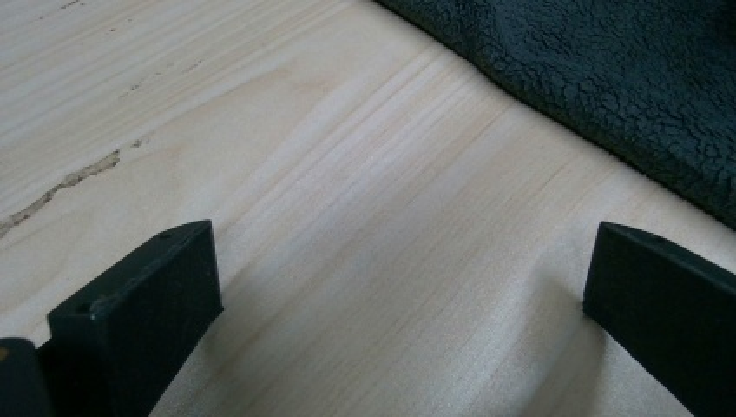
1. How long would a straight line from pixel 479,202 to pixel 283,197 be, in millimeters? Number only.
57
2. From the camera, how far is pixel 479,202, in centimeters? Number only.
10.9
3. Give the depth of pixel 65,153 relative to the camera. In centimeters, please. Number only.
11.7
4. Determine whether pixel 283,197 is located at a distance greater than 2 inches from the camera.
Yes.
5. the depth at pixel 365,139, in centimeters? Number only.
11.9
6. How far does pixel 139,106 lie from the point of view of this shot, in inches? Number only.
4.9
